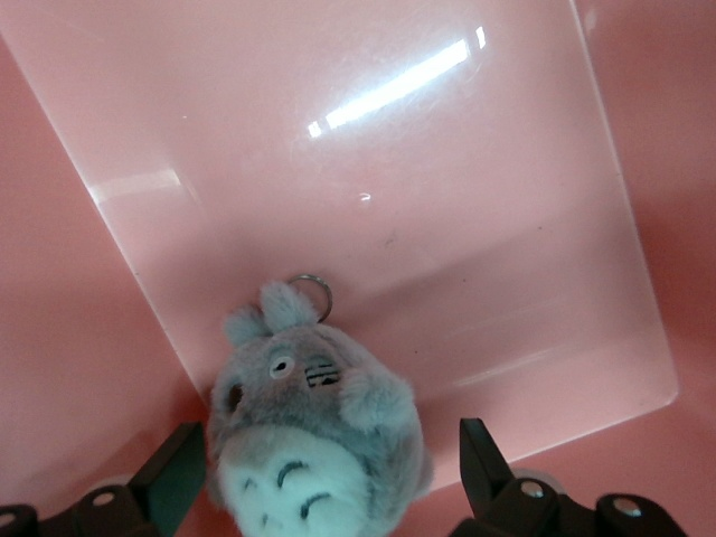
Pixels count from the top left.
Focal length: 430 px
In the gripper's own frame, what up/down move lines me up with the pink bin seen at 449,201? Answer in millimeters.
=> It's 86mm up.
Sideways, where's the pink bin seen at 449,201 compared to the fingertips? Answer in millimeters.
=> It comes to 50mm to the right.
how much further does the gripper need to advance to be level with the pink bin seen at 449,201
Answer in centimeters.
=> I'd say 3.6cm.
